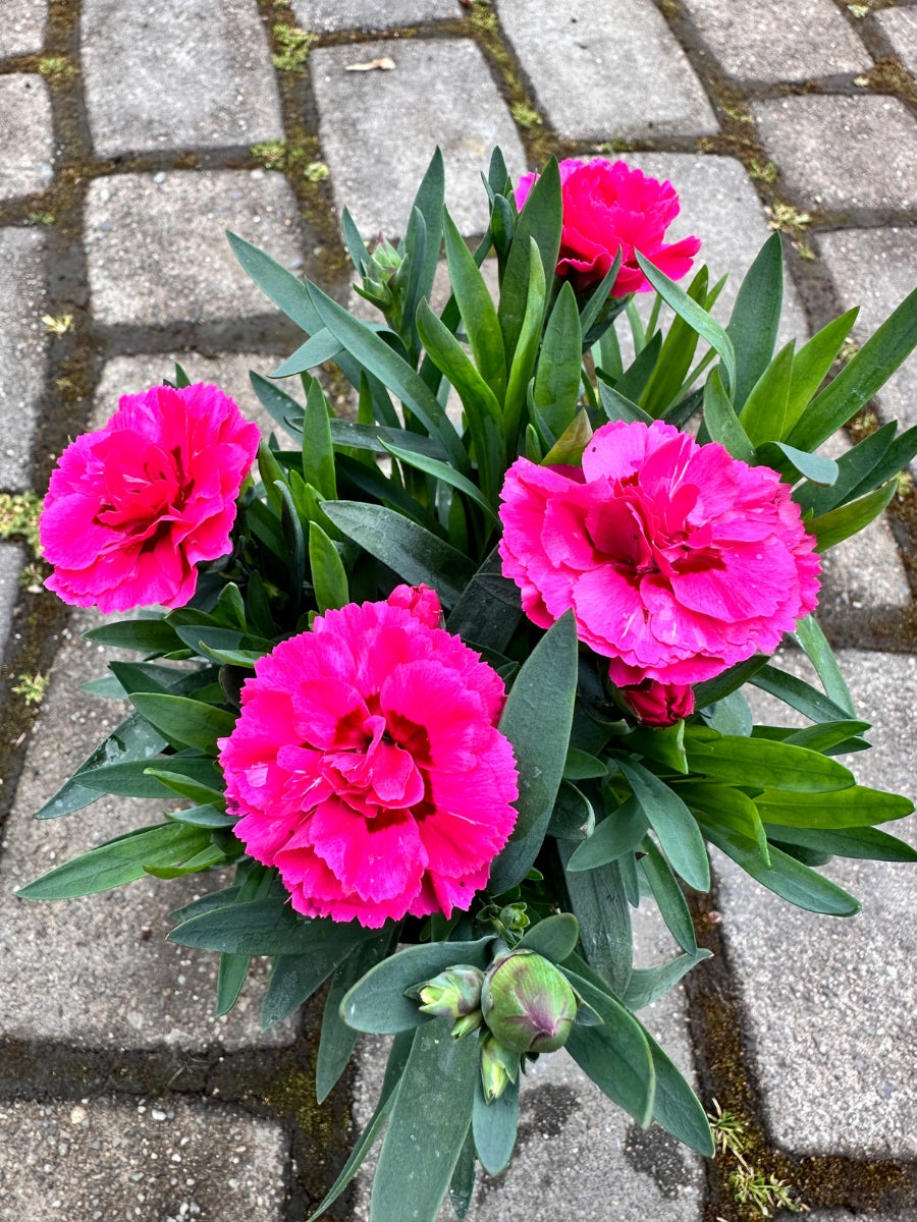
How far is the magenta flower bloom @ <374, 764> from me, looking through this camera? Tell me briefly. Depth: 25.5 centimeters.
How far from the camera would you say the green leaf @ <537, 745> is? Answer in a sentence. It's 28.1 centimeters away.
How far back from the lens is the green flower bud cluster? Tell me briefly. 25.7 centimeters, roughly.
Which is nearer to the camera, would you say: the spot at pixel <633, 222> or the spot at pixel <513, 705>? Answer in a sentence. The spot at pixel <513, 705> is nearer the lens.
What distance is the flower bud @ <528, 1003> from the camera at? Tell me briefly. Maybe 25.5 centimeters.
